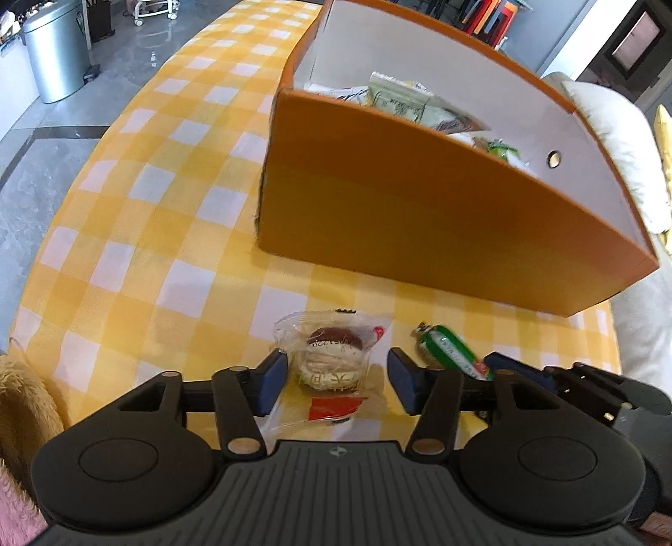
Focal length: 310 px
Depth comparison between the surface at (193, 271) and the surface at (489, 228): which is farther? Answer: the surface at (193, 271)
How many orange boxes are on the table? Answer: One
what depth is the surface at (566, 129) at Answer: 25.8 cm
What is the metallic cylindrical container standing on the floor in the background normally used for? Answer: Holding rubbish
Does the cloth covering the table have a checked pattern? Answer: Yes, the cloth has a checked pattern.
